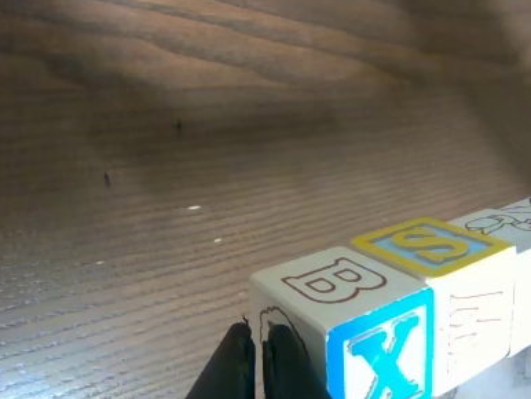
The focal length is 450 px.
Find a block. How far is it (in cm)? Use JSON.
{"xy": [355, 307], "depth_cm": 8.9}
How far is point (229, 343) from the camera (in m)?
0.082
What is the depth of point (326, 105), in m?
0.238
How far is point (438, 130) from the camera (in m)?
0.289
